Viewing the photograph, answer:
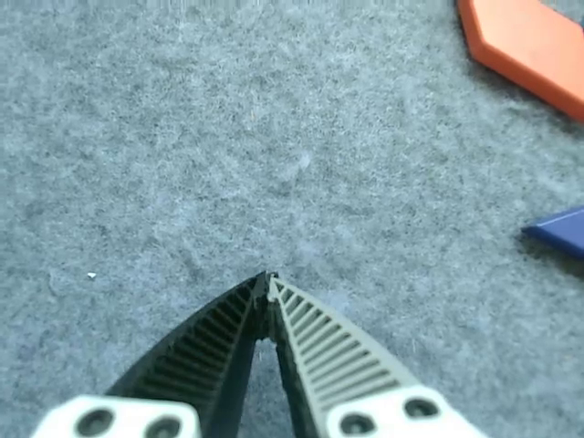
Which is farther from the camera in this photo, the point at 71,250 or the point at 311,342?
the point at 71,250

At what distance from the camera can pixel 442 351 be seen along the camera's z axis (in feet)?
0.438

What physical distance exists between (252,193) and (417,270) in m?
0.062

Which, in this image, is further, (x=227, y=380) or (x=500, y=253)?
(x=500, y=253)

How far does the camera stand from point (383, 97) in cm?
14.9

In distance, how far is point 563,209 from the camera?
5.49 inches

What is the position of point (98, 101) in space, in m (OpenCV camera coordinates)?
(-0.073, -0.045, 0.153)

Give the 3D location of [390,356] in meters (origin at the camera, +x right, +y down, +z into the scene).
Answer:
(0.021, 0.030, 0.091)

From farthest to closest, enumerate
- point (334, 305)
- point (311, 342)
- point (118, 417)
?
point (334, 305) > point (311, 342) > point (118, 417)

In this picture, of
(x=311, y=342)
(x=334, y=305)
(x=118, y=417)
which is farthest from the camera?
(x=334, y=305)

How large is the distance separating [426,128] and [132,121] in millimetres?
106

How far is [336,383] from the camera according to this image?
85 millimetres

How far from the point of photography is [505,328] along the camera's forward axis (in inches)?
5.28

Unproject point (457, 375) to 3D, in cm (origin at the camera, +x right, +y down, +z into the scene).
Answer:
(5.2, 4.9, 13.2)

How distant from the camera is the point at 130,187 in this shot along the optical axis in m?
0.147

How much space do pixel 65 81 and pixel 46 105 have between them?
0.011 meters

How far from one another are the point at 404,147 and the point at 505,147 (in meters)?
0.035

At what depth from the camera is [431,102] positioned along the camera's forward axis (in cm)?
14.8

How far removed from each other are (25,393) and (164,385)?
86 millimetres

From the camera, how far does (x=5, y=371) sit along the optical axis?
0.138 meters

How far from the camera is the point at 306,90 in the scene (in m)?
0.150

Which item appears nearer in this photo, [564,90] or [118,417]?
[118,417]
